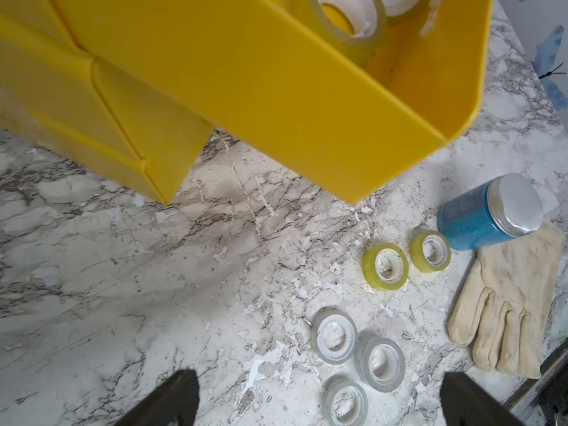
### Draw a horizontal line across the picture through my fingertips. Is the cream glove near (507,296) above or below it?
above

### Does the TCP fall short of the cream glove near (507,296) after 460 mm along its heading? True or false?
false

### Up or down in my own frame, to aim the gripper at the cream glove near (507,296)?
down

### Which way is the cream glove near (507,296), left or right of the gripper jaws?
right

